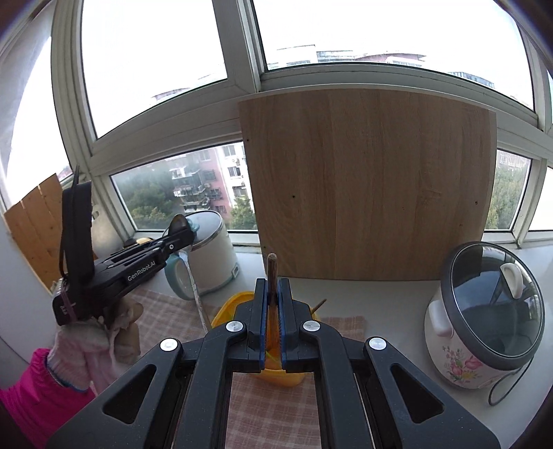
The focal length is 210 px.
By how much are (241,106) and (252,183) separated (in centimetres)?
16.1

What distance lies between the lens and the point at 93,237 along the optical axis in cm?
61.8

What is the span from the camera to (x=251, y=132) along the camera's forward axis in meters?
0.38

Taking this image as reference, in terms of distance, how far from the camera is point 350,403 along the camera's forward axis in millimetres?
41

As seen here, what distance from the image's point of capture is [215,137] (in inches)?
17.45

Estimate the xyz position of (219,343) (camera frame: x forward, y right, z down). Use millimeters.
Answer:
(69, -19, 42)

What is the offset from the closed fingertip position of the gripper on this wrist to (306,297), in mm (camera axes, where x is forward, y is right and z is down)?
(330, 75, 115)

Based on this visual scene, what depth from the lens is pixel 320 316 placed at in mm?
410

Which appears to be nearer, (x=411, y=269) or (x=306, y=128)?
(x=306, y=128)

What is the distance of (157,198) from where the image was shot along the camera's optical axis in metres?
0.68

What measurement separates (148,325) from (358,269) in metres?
0.54

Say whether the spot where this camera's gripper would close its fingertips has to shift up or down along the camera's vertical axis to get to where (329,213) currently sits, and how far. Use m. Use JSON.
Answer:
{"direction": "up", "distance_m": 0.070}

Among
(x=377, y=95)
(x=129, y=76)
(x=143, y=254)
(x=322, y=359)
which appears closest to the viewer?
(x=322, y=359)

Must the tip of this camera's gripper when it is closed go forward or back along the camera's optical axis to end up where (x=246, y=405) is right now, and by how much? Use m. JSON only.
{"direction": "forward", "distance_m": 0.143}

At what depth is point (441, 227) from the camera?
0.35 metres

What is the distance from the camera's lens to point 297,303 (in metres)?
0.10

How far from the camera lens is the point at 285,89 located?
1.097ft

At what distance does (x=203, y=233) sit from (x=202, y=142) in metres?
0.22

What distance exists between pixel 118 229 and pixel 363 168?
0.92 m

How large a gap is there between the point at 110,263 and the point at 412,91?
0.50m

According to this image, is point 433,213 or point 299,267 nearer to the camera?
point 433,213

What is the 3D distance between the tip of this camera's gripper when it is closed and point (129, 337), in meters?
0.17

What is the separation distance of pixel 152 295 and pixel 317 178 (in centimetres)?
53.5

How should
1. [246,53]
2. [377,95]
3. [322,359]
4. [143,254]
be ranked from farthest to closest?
1. [246,53]
2. [377,95]
3. [143,254]
4. [322,359]

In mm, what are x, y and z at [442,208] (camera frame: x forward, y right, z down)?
(330, 346, -43)

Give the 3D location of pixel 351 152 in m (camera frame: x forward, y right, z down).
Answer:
(0.347, 0.142, -0.139)
